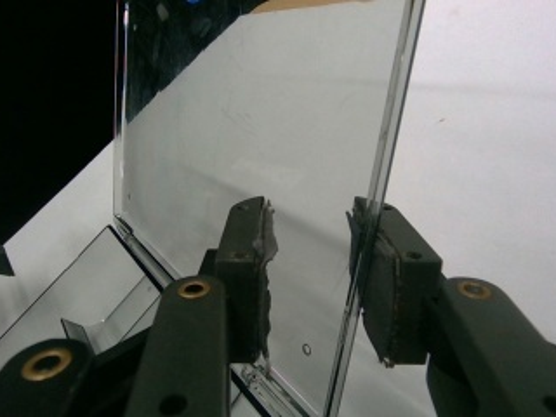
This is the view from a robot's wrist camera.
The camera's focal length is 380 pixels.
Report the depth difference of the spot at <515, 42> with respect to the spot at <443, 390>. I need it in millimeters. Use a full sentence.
Relative to the camera, the spot at <515, 42> is deeper than the spot at <443, 390> by 149 mm.

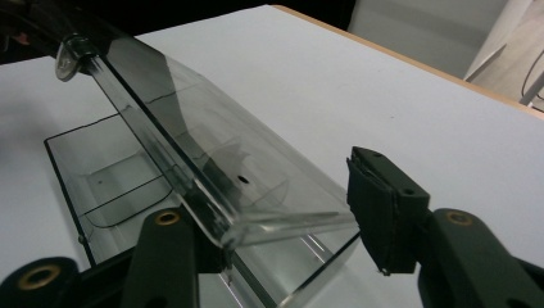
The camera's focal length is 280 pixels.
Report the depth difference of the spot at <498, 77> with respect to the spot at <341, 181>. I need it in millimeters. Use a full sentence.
Relative to the camera, the spot at <498, 77> is deeper than the spot at <341, 181> by 1484 mm.

